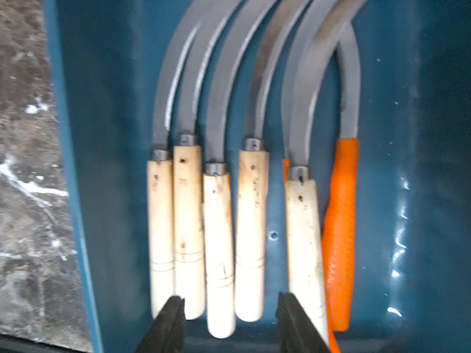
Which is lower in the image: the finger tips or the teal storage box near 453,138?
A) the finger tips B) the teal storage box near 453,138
A
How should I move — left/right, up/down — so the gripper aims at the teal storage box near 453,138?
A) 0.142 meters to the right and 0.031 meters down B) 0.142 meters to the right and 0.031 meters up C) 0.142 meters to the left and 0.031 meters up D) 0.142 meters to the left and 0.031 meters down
B
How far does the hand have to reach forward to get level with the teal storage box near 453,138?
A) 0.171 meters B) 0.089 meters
B
